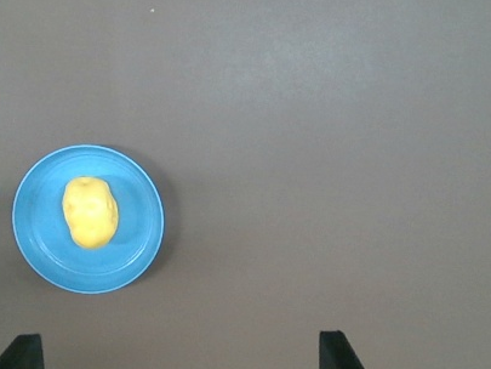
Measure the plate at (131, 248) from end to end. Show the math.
True size: about 19.7 cm
Edges: (12, 219), (164, 219)
Size in the image = 164 - 12 = 152 px
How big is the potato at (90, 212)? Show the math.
True size: about 9.1 cm
Edges: (82, 177), (99, 246)
Size in the image = sqrt((99 - 82)^2 + (246 - 177)^2) = 71 px
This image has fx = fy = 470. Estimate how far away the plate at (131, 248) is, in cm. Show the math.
Distance = focal length * true size / size in the image = 470 * 19.7 / 152 = 60.9 cm
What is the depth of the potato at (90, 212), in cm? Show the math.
Distance = focal length * true size / size in the image = 470 * 9.1 / 71 = 60.2 cm
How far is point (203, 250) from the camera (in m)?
0.637
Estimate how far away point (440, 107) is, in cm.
61.0
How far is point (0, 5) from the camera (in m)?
0.598
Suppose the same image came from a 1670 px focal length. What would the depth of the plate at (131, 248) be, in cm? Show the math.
Distance = focal length * true size / size in the image = 1670 * 19.7 / 152 = 216.4 cm
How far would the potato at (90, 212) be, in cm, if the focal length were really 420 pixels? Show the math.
Distance = focal length * true size / size in the image = 420 * 9.1 / 71 = 53.8 cm
